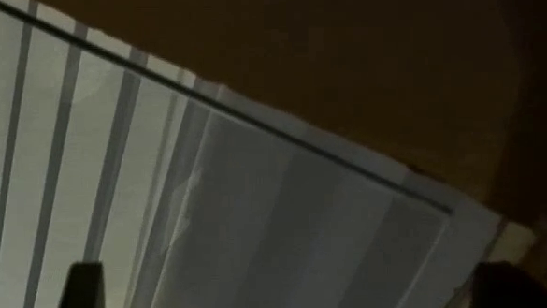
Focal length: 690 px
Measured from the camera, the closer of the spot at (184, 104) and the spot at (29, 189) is the spot at (184, 104).
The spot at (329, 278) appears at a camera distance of 13 inches.
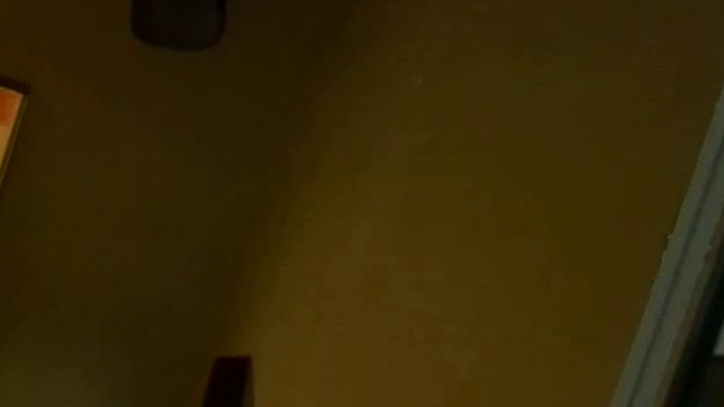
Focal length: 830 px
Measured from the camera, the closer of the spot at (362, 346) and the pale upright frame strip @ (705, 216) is the pale upright frame strip @ (705, 216).
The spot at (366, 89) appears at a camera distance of 62 inches.
